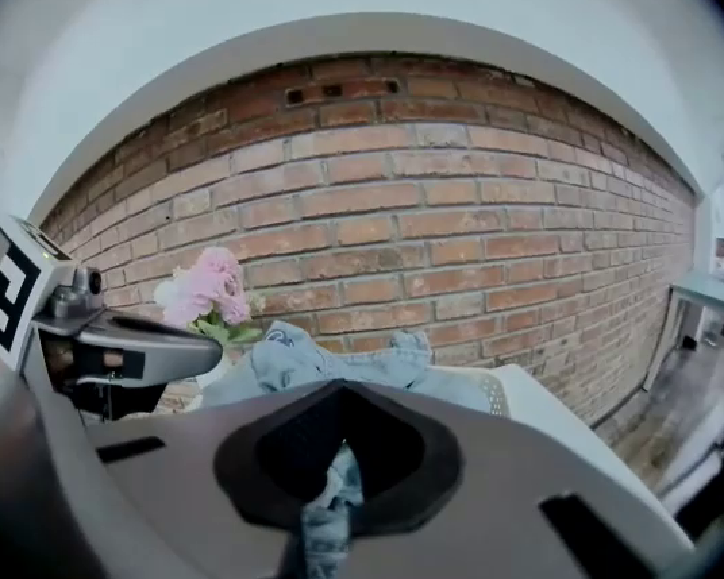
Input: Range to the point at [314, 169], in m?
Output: 0.336 m
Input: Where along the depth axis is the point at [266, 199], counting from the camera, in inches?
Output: 13.5 in
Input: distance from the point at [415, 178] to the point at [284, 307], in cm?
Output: 35.7 cm
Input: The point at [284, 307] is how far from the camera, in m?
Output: 0.395 m
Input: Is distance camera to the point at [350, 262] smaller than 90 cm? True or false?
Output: True
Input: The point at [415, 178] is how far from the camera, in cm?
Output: 34.8 cm
